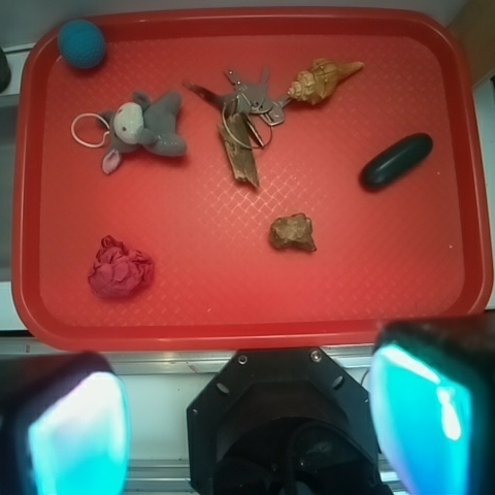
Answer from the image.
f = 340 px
Query: What gripper opening do I need for the brown rock @ <292, 232> (centimetres)? Digits only.
Result: 4
Query: What's the overall length of the plastic pickle @ <396, 161> (centimetres)? Digits only.
Result: 8
Query: Can you estimate how wide the plastic pickle @ <396, 161> actually is (centimetres)? Digits only.
Result: 3
Query: At what distance from the camera does the tan shell @ <324, 76> appear (centimetres)? Digits only.
Result: 31
